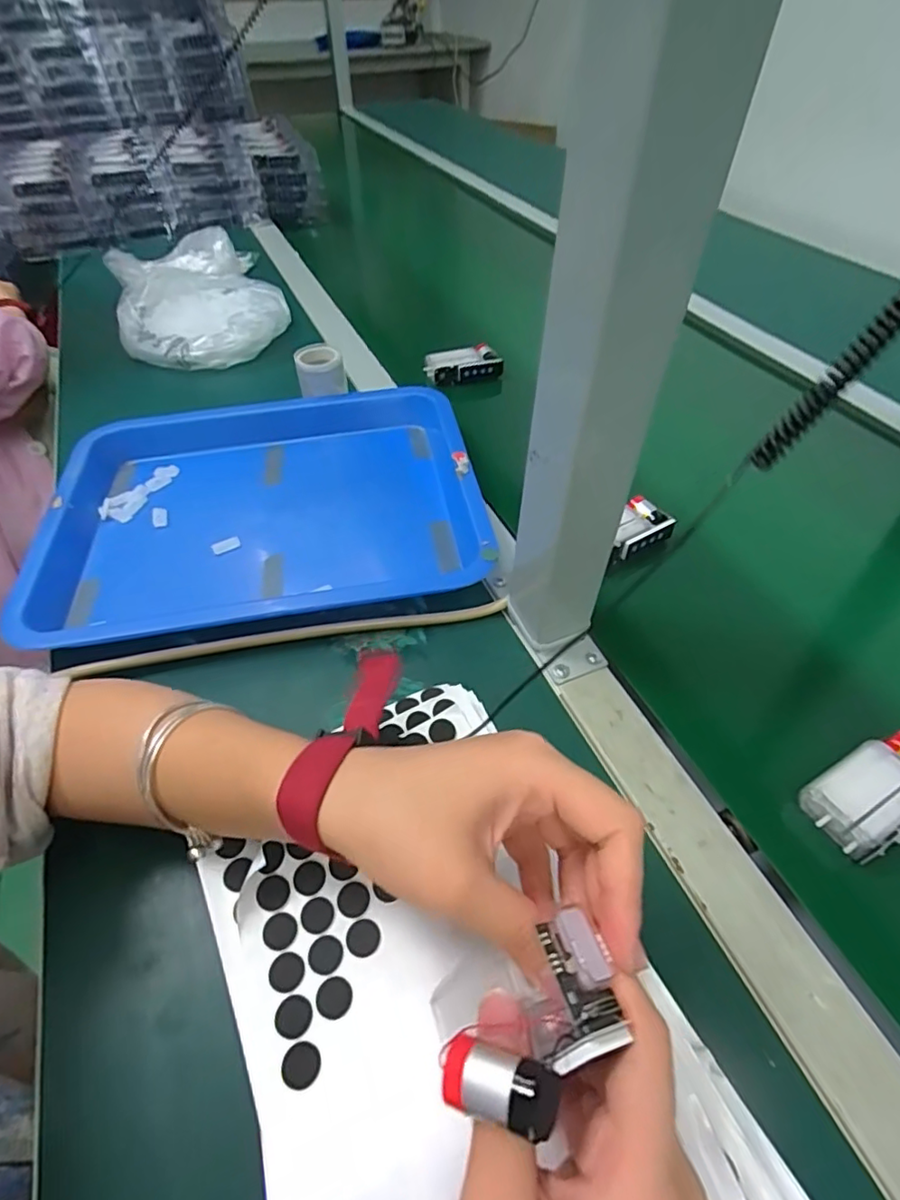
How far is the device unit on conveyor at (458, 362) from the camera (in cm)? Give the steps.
Edge pixels: (424, 373), (502, 358)
True span: about 8.4 cm
Apparent span = sqrt((502 - 424)^2 + (373 - 358)^2) = 79 px
Focal length: about 570 px
Depth = focal length * true span / apparent span = 570 * 8.4 / 79 = 60.6 cm
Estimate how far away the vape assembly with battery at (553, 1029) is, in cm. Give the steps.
Edge pixels: (592, 927), (449, 1108)
True span: about 6.8 cm
Apparent span = sqrt((592 - 449)^2 + (1108 - 927)^2) = 231 px
Depth = focal length * true span / apparent span = 570 * 6.8 / 231 = 16.8 cm
